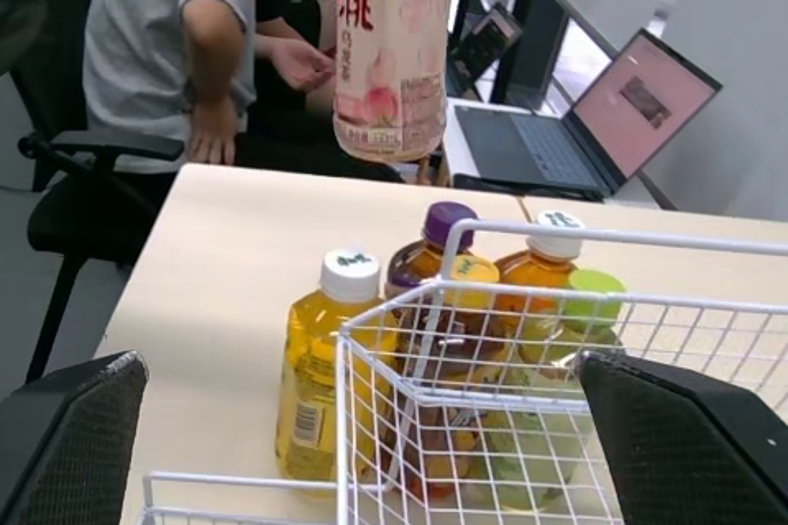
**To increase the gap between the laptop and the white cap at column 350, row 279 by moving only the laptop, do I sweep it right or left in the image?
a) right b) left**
a

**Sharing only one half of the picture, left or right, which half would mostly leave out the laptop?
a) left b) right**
a

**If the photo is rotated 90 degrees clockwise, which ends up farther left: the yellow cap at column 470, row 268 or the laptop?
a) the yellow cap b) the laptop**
a

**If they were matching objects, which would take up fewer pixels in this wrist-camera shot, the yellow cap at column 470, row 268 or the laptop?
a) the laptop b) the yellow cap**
a

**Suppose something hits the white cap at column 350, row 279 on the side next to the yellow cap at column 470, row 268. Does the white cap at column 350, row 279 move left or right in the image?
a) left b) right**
a

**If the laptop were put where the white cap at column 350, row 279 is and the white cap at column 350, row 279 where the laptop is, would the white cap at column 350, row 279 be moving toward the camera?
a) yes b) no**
b

